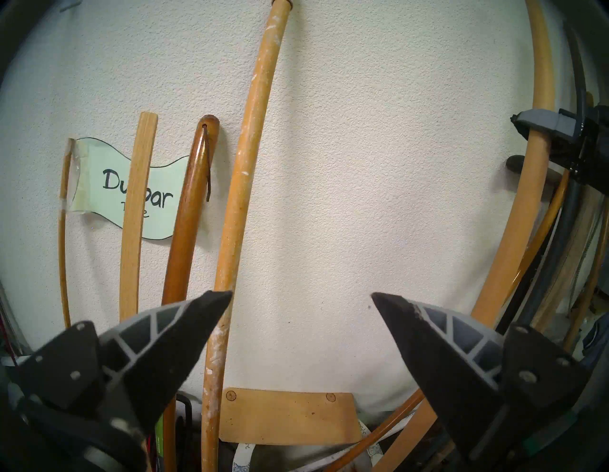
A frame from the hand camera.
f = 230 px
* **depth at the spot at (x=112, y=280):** 41.9 cm
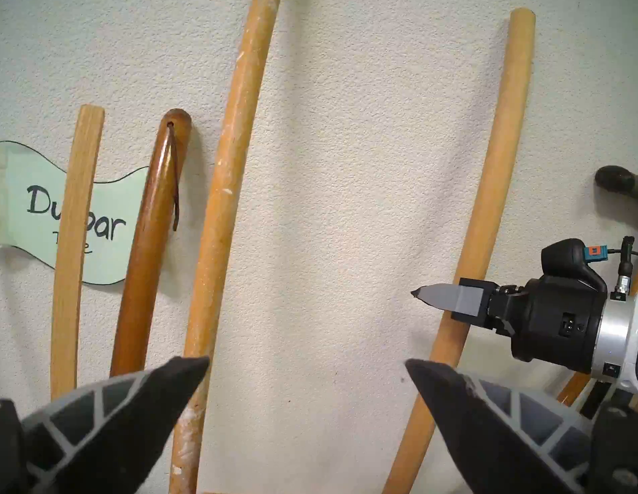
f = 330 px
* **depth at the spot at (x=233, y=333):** 42.7 cm
